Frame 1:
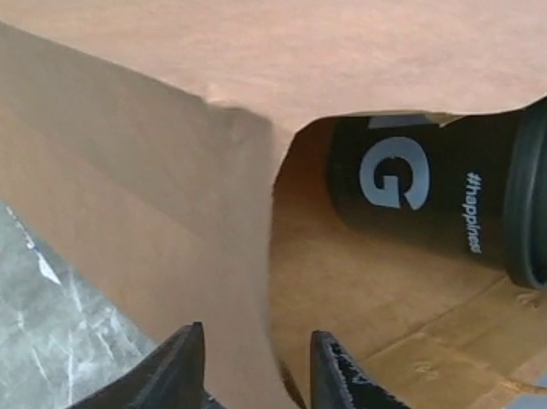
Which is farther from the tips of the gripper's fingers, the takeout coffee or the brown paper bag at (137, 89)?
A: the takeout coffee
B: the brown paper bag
A
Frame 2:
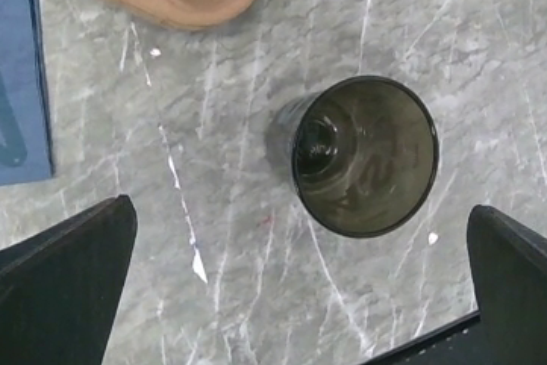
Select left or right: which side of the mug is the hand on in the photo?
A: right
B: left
B
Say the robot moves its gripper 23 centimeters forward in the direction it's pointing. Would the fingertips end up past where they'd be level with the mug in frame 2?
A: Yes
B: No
A
